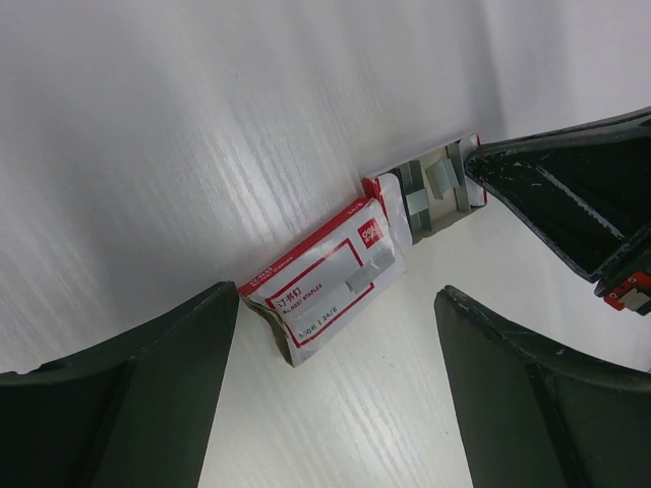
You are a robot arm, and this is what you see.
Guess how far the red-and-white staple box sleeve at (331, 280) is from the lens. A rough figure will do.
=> 16 cm
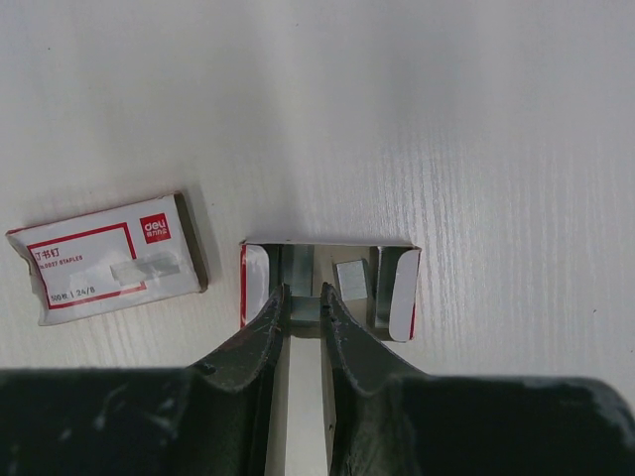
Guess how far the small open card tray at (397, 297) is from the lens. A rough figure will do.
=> 16 cm
